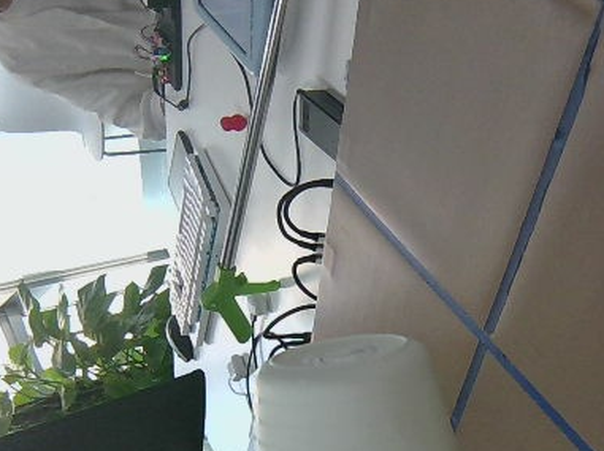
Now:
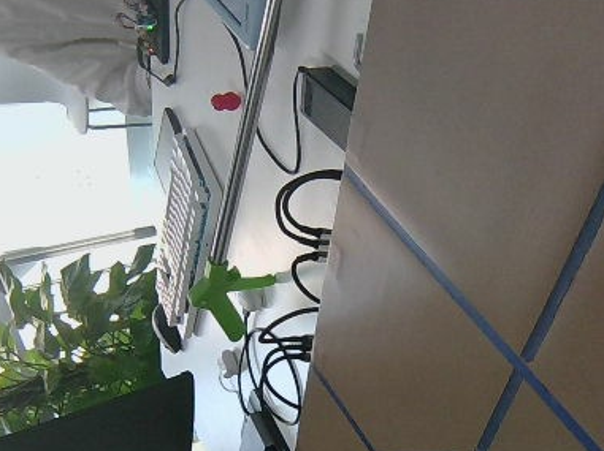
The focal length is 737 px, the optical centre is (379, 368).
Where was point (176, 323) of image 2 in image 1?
[189, 332]
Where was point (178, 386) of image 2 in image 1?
[189, 384]
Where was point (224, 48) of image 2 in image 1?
[231, 74]
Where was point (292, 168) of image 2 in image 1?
[292, 180]
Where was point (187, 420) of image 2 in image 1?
[199, 414]
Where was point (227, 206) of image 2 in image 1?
[234, 217]
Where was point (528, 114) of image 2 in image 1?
[480, 123]
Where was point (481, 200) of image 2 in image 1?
[447, 197]
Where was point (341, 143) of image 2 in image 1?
[333, 155]
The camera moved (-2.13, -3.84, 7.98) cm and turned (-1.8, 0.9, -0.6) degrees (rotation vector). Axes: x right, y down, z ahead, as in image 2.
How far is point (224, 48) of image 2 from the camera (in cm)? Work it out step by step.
Match in image 1: (231, 74)
Lens distortion: small
Corrected for the turn = (231, 74) rotated by (1.8, -0.9, 0.6) degrees = (220, 44)
Parallax in x = 220 − 224 = -4 px, too small to triangulate
Depth ≈ 91.4 cm
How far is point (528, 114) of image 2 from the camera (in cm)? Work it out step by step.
Match in image 1: (480, 123)
Lens distortion: small
Corrected for the turn = (480, 123) rotated by (1.8, -0.9, 0.6) degrees = (472, 99)
Parallax in x = 472 − 528 = -56 px
Pixels from centre = 472 − 379 = 93 px
Depth = (focal length × move right − pixels from centre × move ahead) / parallax = (737 × (-2.13) − 93 × 7.98) / (-56) = (-1569.81 − 742.14) / (-56) = -2311.95 / (-56) = 41.3 cm
